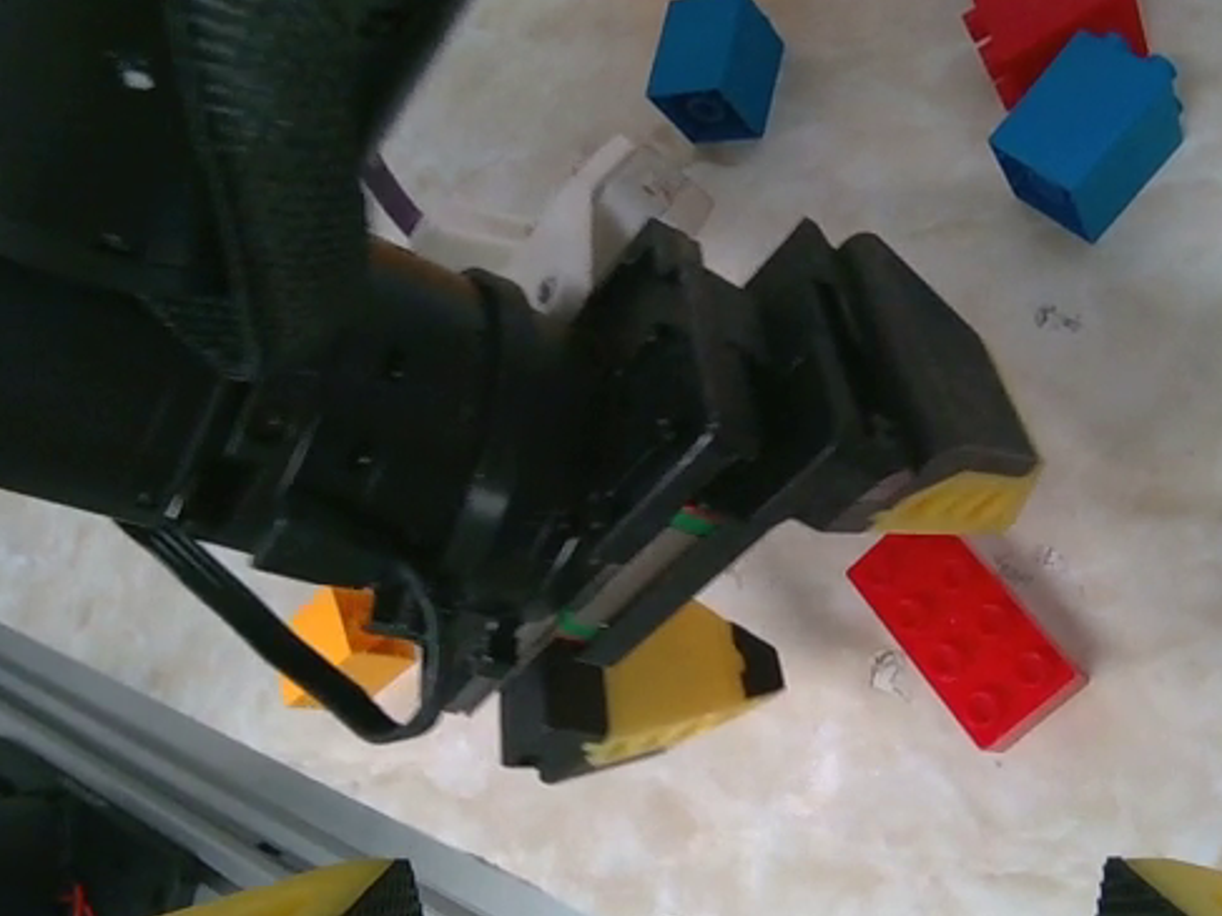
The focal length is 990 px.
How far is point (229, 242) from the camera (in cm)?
10.6
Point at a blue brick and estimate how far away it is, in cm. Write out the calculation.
Pixel: (1092, 129)
Endpoints: (1036, 81), (1151, 178)
Size in the image = √((1151 − 1036)² + (178 − 81)²) = 150 px
Actual size ≈ 4.3 cm
Distance = focal length × actual size ÷ size in the image = 990 × 4.3 ÷ 150 = 28.4 cm
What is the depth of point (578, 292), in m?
0.202
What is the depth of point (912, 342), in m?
0.172
